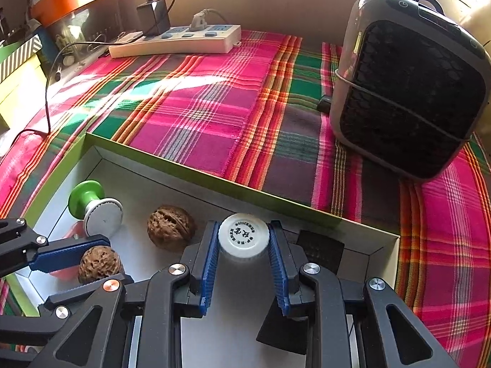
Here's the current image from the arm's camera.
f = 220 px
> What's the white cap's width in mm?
26
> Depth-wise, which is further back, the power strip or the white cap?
power strip
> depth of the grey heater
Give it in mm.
99
